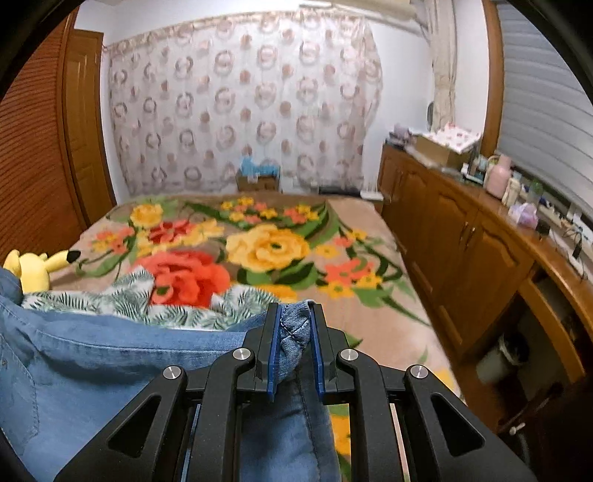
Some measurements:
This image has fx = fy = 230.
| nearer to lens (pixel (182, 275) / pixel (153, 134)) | pixel (182, 275) |
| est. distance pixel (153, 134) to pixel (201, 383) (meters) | 1.98 |
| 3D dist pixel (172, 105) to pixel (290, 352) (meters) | 1.90 |
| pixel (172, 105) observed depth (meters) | 1.29 |
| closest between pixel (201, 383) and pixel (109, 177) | pixel (201, 383) |
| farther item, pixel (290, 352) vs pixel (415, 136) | pixel (415, 136) |
